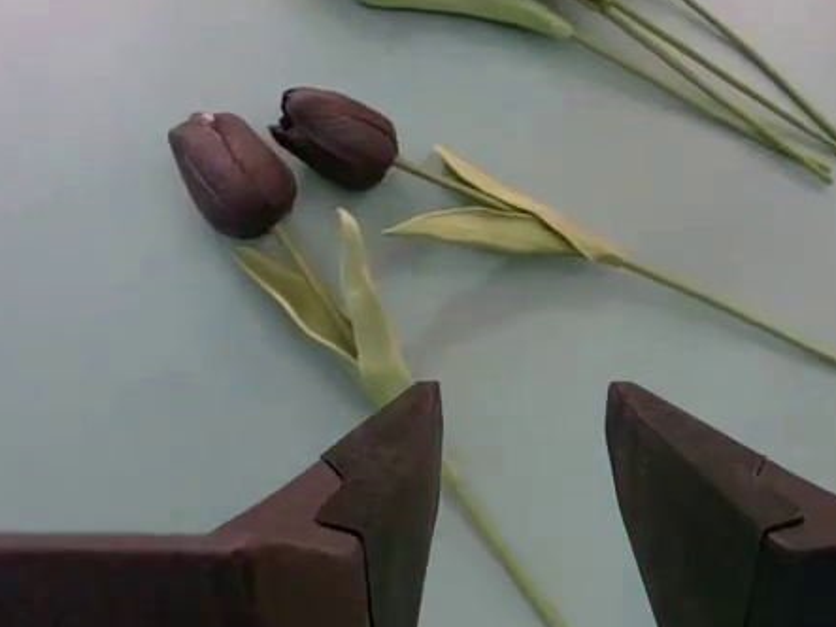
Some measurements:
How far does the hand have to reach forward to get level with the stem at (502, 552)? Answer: 9 centimeters
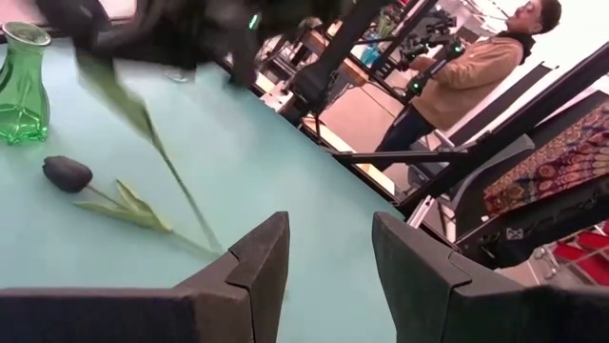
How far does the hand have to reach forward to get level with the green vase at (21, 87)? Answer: 23 centimeters
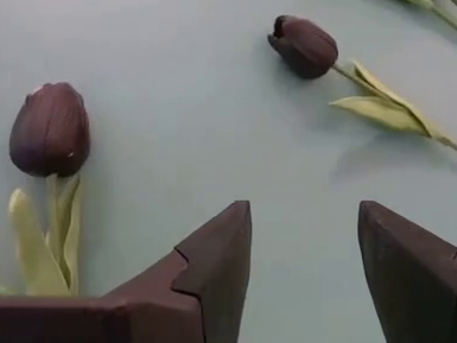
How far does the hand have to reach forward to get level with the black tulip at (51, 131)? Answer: 8 centimeters
